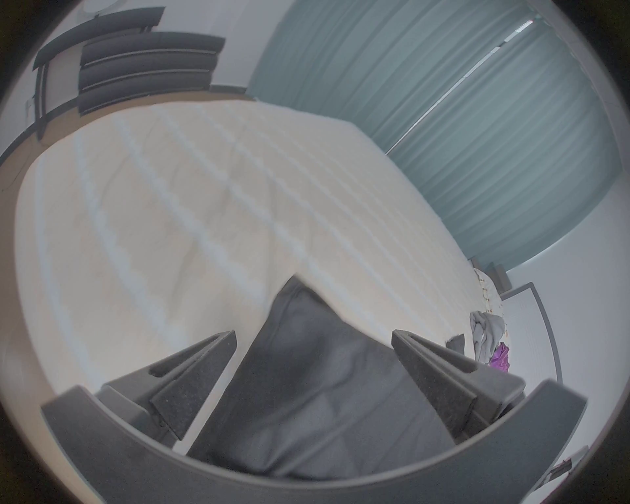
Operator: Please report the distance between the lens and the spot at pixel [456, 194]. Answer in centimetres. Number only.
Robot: 112.3
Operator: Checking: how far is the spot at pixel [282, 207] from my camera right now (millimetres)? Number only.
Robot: 231
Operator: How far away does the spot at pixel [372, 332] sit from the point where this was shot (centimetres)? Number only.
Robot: 21.3
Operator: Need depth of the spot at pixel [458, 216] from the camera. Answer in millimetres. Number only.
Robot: 1209
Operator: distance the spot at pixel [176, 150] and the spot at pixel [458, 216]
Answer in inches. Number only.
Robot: 70.8
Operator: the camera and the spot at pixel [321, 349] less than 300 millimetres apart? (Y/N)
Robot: Y
